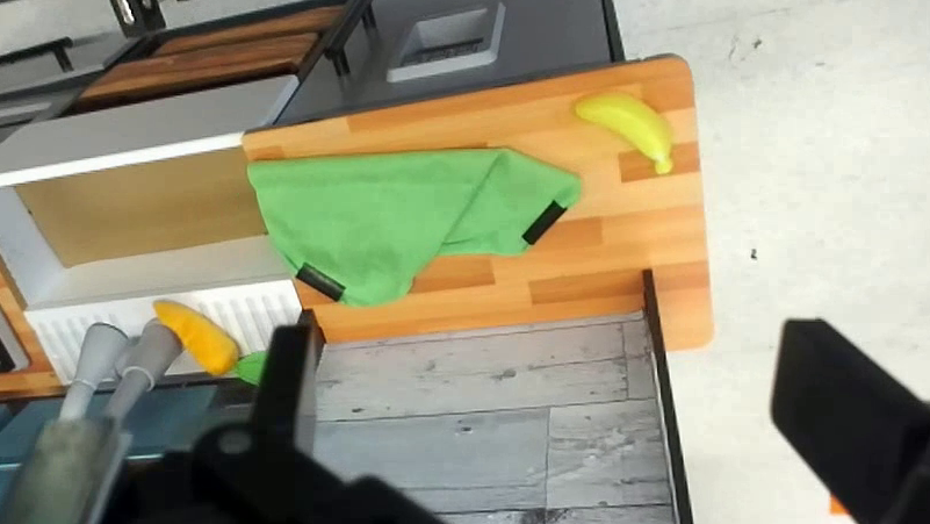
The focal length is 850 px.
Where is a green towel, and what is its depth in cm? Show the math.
Location: (395, 216)
Edges: (269, 236), (557, 217)
Span in pixels = sqrt((557 - 269)^2 + (236 - 217)^2) = 289 px
Real span: about 26.6 cm
Distance = focal length * real span / span in pixels = 850 * 26.6 / 289 = 78.2 cm
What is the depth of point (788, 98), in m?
1.256
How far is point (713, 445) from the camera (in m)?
1.636
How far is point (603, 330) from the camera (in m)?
0.784
